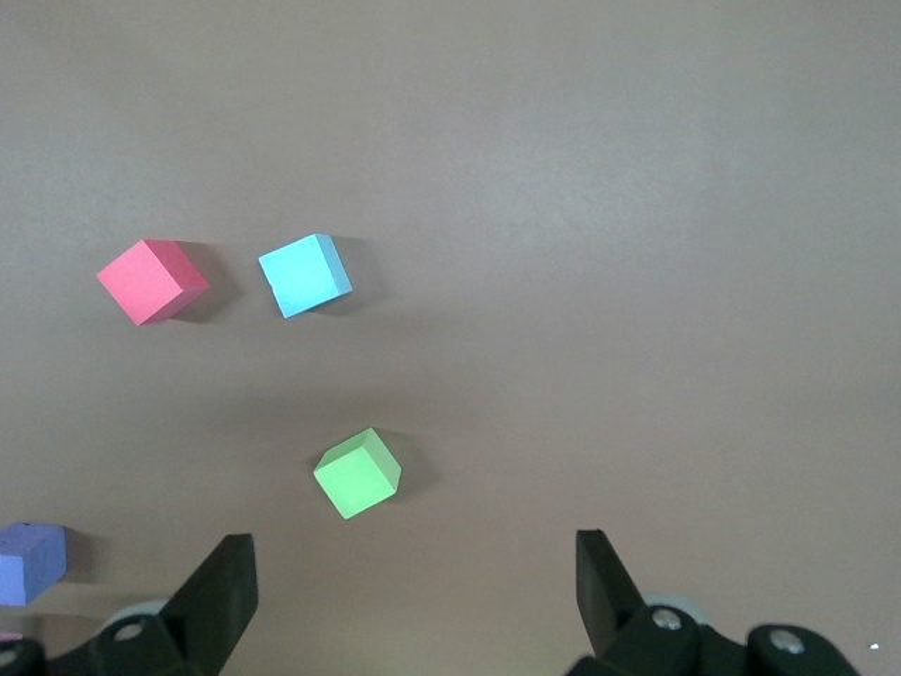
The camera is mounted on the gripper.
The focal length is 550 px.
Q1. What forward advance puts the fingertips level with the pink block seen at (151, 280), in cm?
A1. Along the gripper's pointing direction, the pink block seen at (151, 280) lies ahead of the fingertips by 35.3 cm.

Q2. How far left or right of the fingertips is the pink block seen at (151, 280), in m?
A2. Measured left/right from the fingertips, the pink block seen at (151, 280) sits 0.267 m left.

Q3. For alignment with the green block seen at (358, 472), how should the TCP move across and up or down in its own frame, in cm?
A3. To line the gripper up with the green block seen at (358, 472) in its own frame, it should move 7.9 cm left and 11.1 cm down.

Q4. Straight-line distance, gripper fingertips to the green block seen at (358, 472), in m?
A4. Measured at the fingertips, my distance to the green block seen at (358, 472) is 0.383 m.

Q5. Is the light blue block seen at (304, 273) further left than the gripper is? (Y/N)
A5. Y

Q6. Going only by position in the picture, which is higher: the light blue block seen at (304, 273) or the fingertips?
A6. In the picture, the light blue block seen at (304, 273) appears higher than the fingertips.

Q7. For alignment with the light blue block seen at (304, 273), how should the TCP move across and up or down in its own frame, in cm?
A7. Aligning the claw with the light blue block seen at (304, 273) in gripper coordinates takes 12.3 cm left and 8.1 cm up.

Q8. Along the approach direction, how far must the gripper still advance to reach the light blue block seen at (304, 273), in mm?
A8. The forward offset of the light blue block seen at (304, 273) from the gripper's fingertips along the approach axis is 350 mm.

